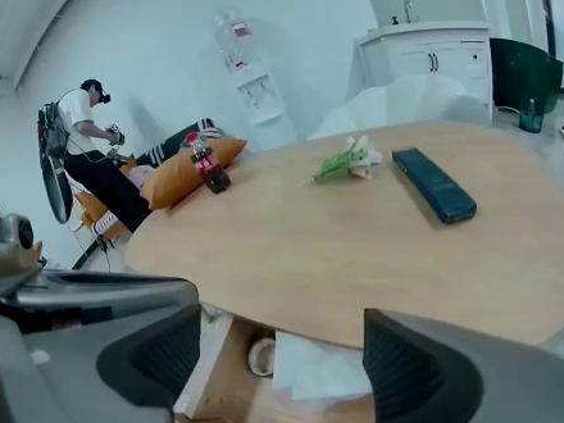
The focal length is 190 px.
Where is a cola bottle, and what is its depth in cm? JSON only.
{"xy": [203, 157], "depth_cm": 42.2}
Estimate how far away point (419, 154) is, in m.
0.254
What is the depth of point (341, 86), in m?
1.411
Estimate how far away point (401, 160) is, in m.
0.263
